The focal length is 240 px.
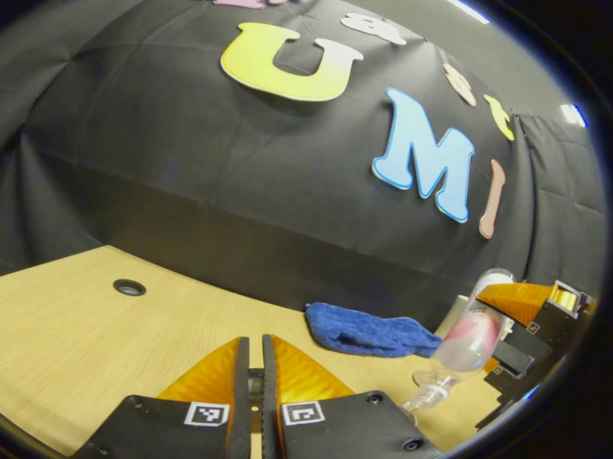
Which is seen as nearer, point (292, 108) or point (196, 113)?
point (196, 113)

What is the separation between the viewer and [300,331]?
41.3cm

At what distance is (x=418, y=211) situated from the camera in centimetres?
55.1

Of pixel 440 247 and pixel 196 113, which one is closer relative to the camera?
pixel 196 113

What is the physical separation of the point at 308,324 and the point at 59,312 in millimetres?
441

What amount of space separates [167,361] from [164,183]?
38.5 cm

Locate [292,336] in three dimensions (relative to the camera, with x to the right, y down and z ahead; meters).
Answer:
(-0.016, 0.210, 0.378)

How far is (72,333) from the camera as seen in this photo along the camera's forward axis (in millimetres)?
129

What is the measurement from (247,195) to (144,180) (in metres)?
0.225

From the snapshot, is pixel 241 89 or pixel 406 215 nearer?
pixel 241 89

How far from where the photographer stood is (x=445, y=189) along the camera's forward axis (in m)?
0.565

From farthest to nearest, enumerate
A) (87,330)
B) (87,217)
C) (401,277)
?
(401,277) → (87,217) → (87,330)

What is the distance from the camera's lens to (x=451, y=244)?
589 millimetres

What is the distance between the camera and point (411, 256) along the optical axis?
562 millimetres

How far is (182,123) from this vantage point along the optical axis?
400mm

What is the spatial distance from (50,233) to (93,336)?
1.401 feet

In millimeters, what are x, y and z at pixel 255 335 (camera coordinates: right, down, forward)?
(-72, 188, 332)

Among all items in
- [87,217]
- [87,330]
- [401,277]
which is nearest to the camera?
[87,330]

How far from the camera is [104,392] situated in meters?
0.093

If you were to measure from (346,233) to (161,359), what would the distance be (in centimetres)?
43.3

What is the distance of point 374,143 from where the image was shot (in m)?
0.511

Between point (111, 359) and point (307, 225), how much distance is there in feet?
1.401

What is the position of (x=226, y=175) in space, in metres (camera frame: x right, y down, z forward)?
(-0.154, -0.123, 0.443)
